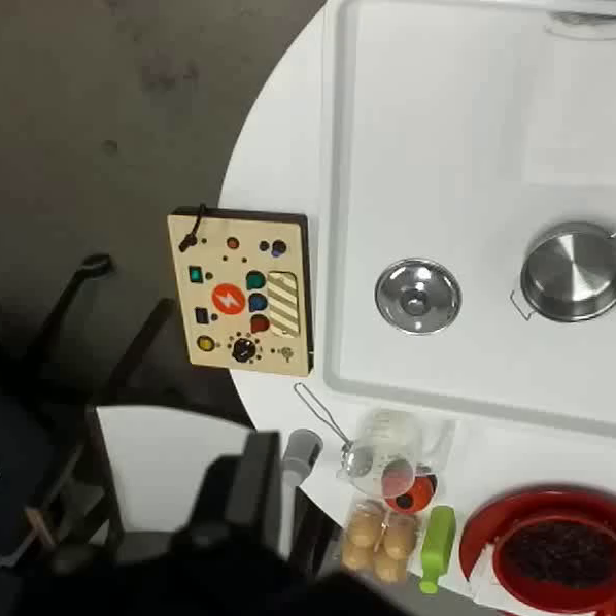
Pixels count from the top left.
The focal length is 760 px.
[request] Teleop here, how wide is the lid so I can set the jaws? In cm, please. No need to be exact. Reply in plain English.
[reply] For the lid, the width is 9 centimeters.
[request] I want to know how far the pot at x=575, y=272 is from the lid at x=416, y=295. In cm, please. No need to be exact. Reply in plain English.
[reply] The segment joining the pot and the lid has a length of 17 centimeters.
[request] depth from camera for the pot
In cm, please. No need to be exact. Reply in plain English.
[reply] The camera depth at the pot is 74 centimeters.
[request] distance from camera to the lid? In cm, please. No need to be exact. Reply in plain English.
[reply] The distance between the lens and the lid is 82 centimeters.
